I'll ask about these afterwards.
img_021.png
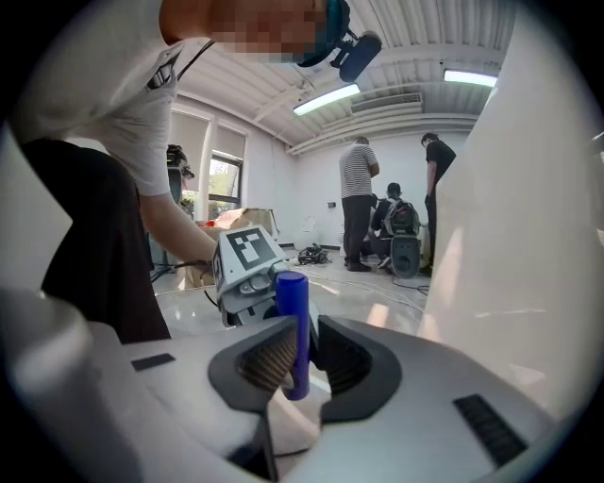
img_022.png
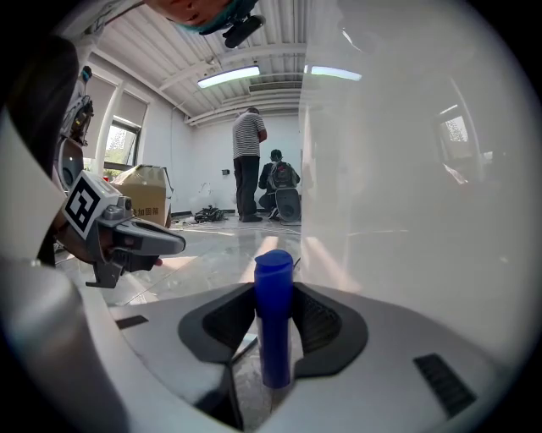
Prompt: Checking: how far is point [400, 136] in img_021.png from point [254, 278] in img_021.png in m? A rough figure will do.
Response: About 3.5 m.

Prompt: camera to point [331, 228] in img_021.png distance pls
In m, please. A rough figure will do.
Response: About 3.2 m.

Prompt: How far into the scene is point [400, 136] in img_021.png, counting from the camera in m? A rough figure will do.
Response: About 2.1 m.

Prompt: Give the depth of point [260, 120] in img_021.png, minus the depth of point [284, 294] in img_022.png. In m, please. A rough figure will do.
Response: 2.3 m.

